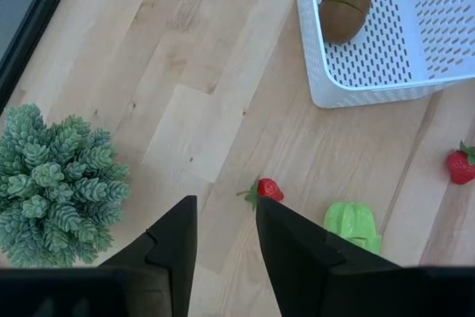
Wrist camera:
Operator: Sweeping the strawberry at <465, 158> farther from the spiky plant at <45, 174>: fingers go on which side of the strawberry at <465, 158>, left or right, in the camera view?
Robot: left
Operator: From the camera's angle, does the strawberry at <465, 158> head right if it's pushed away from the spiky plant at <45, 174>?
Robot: yes
